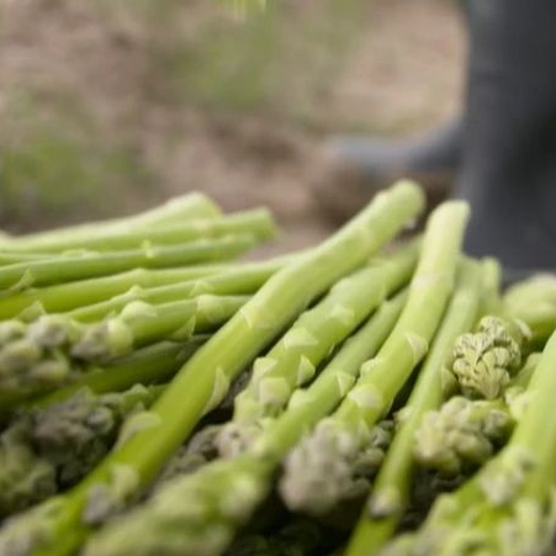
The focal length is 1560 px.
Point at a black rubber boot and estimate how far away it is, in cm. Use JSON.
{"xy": [402, 155], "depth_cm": 183.8}
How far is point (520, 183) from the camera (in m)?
1.458
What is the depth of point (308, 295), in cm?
96.4
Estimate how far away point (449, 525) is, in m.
0.812
